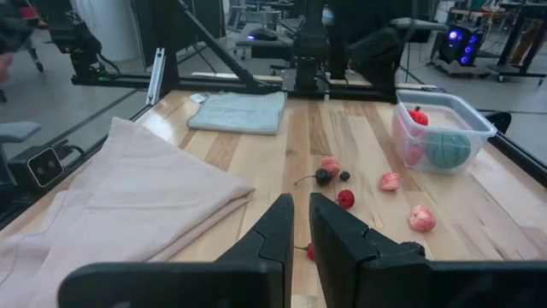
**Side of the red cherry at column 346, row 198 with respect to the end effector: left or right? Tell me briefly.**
right

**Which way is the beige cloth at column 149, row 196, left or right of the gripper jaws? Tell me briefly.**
Should be left.

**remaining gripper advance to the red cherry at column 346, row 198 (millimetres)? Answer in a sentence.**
The red cherry at column 346, row 198 is 224 mm ahead.

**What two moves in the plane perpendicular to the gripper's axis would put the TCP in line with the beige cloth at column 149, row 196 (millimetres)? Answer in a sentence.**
It's 176 mm to the left and 121 mm down in the gripper's frame.

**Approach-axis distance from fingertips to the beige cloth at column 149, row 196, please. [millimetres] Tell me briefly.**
About 224 mm.

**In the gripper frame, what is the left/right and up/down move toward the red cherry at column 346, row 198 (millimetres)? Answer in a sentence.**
In the tool frame, pointing the fingers straight at the red cherry at column 346, row 198 calls for a shift of 82 mm to the right and 123 mm down.

